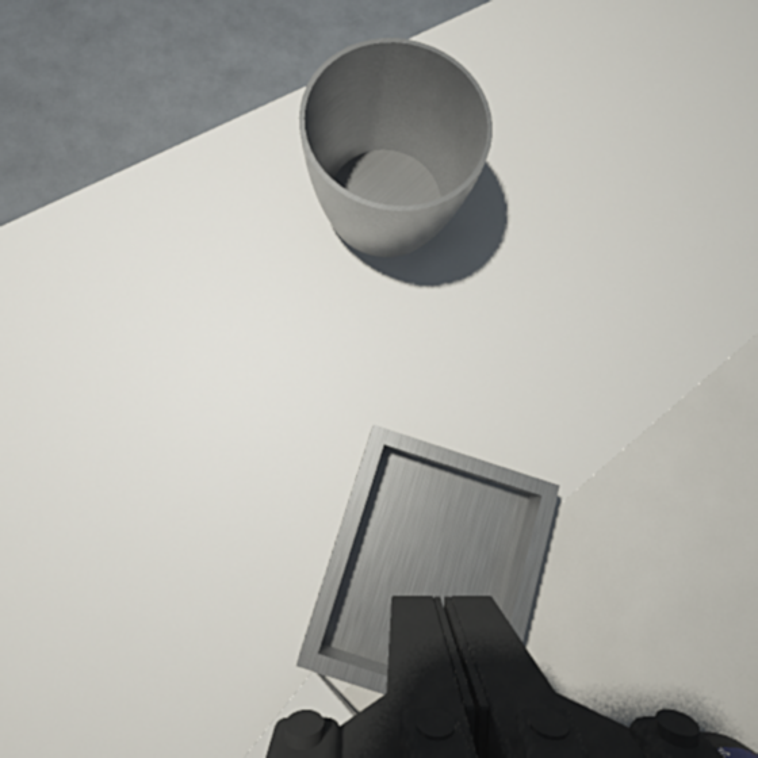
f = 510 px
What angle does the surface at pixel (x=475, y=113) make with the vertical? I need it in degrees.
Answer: 2
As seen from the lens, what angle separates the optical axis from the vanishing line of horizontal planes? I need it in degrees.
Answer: 78
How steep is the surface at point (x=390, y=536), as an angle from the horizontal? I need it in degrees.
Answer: 0
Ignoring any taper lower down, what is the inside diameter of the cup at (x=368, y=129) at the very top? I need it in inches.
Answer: 3.2
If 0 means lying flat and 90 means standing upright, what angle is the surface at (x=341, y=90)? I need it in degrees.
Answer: 86
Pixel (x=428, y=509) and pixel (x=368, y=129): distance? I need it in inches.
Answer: 8.0
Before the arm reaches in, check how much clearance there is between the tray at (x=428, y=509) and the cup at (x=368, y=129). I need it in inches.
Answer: 3.5
